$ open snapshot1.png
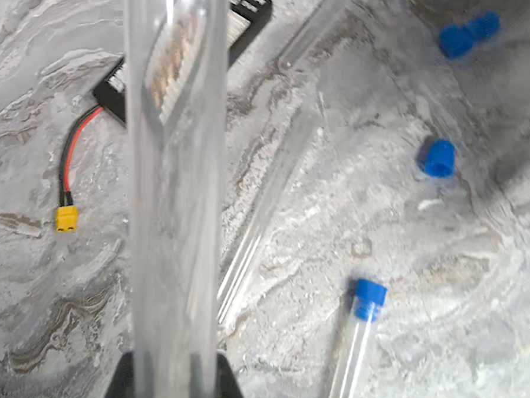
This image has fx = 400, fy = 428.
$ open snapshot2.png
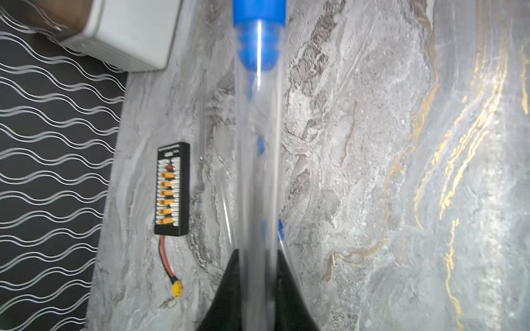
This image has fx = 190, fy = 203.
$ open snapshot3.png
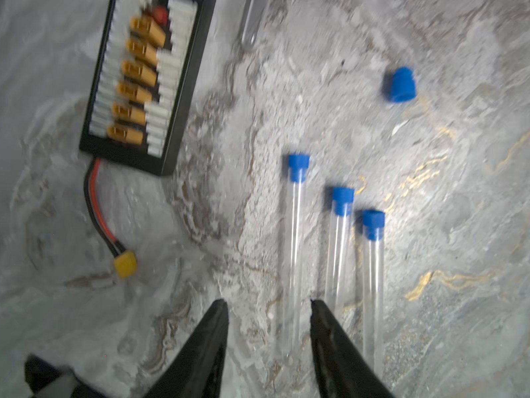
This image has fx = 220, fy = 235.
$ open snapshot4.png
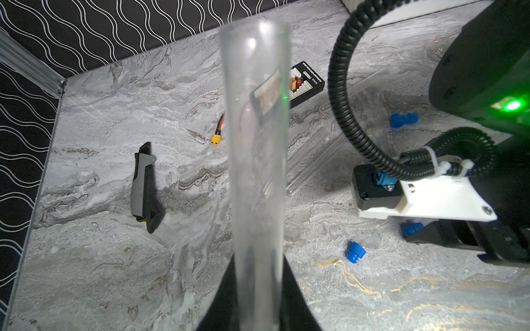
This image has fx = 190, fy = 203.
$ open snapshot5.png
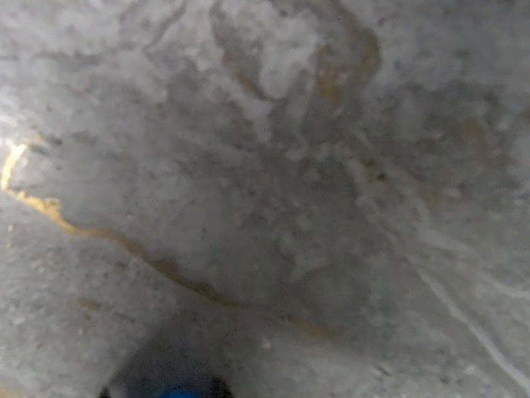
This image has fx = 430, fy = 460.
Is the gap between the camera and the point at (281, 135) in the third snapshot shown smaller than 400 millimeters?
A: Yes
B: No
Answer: A
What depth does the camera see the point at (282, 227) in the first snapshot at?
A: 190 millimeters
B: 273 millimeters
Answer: B
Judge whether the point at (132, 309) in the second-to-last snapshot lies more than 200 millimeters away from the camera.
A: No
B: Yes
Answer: B
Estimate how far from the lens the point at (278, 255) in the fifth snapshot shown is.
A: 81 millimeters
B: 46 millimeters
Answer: A
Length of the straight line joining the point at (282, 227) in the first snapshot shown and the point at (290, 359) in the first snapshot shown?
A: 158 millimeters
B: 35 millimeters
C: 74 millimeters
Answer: C
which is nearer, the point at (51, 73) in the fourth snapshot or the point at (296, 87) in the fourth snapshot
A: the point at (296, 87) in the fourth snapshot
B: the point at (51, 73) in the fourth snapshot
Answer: A
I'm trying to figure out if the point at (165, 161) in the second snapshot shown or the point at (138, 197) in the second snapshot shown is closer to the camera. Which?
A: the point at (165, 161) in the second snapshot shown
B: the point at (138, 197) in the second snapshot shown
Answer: A
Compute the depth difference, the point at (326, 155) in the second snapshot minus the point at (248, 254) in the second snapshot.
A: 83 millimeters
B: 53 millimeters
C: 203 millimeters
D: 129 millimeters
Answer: D
